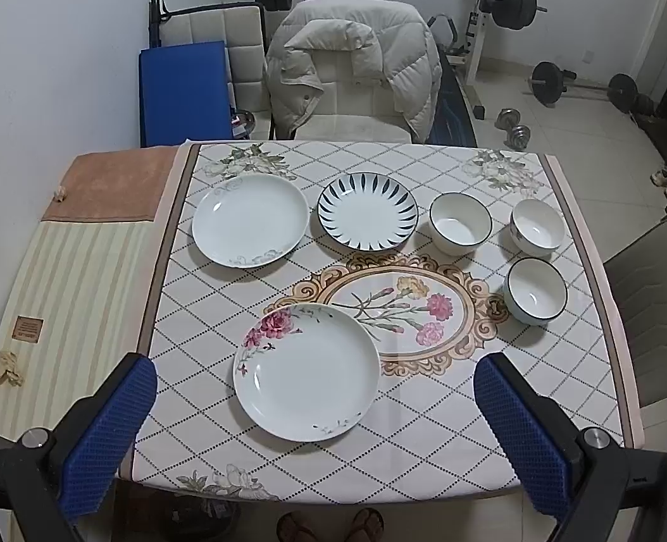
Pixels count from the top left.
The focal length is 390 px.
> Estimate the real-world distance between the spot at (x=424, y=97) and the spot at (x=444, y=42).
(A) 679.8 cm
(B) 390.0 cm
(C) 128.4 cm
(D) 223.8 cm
(C) 128.4 cm
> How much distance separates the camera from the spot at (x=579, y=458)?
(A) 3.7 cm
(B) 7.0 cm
(B) 7.0 cm
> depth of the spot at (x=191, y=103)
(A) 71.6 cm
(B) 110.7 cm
(B) 110.7 cm
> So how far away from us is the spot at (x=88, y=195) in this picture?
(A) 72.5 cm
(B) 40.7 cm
(A) 72.5 cm
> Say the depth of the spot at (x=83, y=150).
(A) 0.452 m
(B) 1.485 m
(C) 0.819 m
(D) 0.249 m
(C) 0.819 m
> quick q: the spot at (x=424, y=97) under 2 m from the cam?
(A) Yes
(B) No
(A) Yes
